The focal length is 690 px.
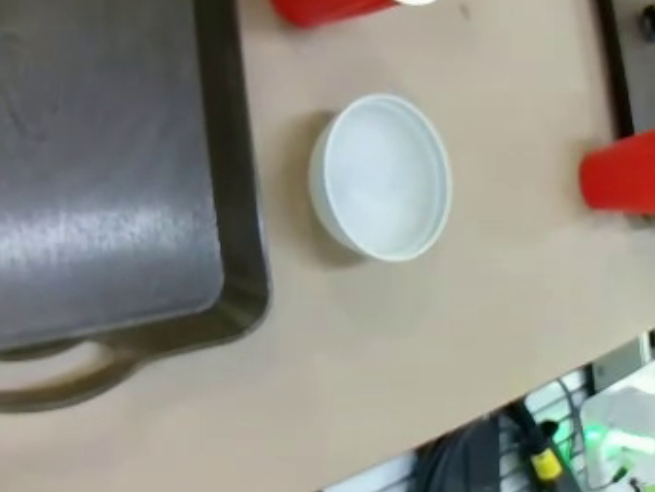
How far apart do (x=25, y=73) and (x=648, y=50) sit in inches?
30.06

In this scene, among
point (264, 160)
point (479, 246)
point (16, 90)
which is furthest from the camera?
point (479, 246)

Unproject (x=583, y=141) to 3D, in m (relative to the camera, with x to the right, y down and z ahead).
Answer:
(0.292, -0.122, 0.746)

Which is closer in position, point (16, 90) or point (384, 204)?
point (16, 90)

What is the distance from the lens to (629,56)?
778mm

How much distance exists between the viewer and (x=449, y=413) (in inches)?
23.25

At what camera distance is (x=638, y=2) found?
2.683 ft

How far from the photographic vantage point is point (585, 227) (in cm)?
74.4

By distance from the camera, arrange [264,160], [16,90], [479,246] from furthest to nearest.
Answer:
[479,246], [264,160], [16,90]

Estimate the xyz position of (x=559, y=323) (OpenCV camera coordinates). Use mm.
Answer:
(246, 83, 703)

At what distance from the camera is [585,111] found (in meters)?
0.757

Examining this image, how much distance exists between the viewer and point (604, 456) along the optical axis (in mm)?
1041

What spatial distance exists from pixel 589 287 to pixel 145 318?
525 mm

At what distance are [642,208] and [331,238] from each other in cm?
36.1

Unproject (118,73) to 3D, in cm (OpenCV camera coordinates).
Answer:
(-13.3, -10.8, 41.2)

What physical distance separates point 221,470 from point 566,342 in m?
0.431

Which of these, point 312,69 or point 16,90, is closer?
point 16,90

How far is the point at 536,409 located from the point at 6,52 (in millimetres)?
821

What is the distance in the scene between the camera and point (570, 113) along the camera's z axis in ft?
2.411

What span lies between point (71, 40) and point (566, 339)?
22.60 inches

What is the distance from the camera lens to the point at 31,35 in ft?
1.220

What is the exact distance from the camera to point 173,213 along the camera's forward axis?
0.435 meters
